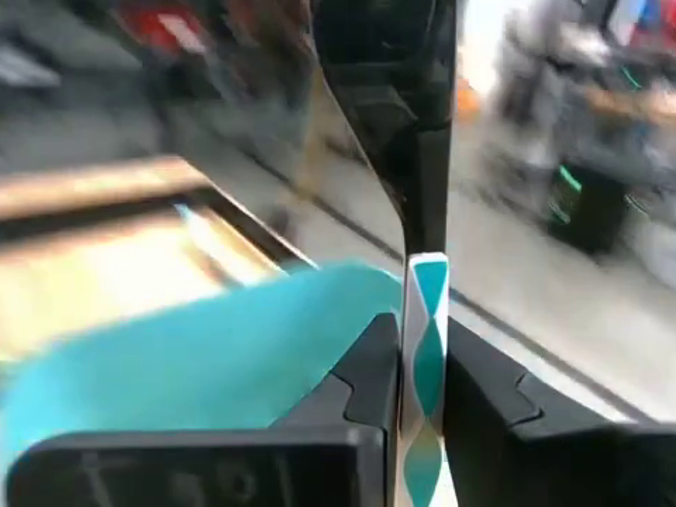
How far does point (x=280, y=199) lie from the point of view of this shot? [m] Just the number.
2.80
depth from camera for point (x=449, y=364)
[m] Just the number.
0.08
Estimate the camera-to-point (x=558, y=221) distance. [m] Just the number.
2.84
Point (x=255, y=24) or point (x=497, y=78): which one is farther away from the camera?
point (x=497, y=78)
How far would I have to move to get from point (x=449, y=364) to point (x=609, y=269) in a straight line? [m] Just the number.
2.94
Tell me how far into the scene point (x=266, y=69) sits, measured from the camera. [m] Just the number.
2.30
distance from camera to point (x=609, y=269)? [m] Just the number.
2.56
